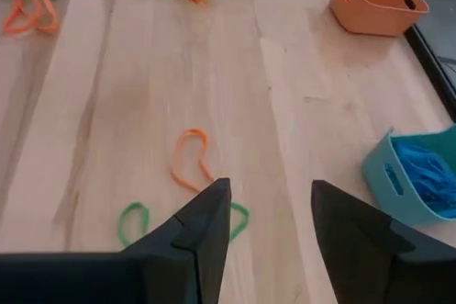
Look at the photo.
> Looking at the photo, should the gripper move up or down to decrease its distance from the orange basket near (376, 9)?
up
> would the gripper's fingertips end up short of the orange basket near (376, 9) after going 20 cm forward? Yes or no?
Yes.
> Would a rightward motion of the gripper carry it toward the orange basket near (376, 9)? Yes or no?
Yes.
